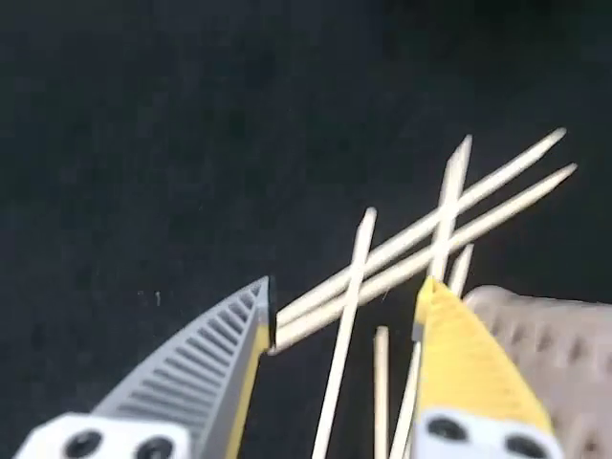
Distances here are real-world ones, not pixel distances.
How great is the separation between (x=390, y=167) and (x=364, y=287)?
66mm

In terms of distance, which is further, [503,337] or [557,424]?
[503,337]

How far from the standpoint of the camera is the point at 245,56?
234 mm

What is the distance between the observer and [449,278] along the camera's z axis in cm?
23.2

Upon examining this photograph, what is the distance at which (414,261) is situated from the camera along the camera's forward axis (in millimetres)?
229

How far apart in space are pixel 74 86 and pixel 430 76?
19.1 cm

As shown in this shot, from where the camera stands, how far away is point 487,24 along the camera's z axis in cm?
26.1

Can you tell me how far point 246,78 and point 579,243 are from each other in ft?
0.68

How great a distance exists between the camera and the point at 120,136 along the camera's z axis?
21.7 cm

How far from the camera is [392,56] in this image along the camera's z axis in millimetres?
247

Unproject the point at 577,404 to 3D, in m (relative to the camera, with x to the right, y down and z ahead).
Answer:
(0.093, 0.059, 0.143)

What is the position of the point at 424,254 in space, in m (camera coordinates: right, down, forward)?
(0.068, 0.016, 0.231)

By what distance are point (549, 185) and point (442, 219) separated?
0.07m

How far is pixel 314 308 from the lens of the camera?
21.7cm

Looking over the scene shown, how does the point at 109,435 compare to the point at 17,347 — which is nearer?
the point at 109,435

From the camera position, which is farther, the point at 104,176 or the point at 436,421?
the point at 104,176

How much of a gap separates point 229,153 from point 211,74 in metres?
0.04

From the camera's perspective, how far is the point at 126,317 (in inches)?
8.07

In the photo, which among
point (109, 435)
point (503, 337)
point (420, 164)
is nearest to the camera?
point (109, 435)

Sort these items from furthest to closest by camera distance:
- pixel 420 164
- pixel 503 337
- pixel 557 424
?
pixel 420 164 > pixel 503 337 > pixel 557 424

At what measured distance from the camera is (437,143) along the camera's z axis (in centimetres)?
24.3

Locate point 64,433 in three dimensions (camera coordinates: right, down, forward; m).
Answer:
(-0.038, 0.034, 0.071)

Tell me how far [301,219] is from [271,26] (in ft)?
0.36
